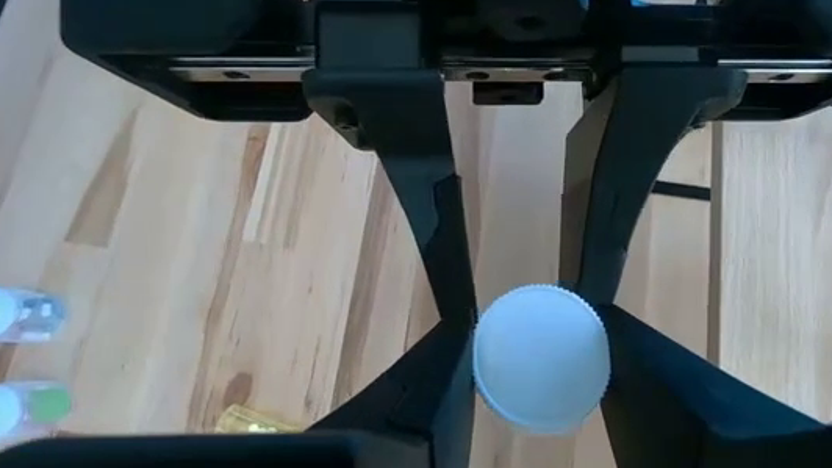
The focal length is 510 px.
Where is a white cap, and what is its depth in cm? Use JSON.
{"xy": [540, 342], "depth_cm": 9.2}
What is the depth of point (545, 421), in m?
0.087
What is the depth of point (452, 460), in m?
0.076
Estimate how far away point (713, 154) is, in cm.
27.1
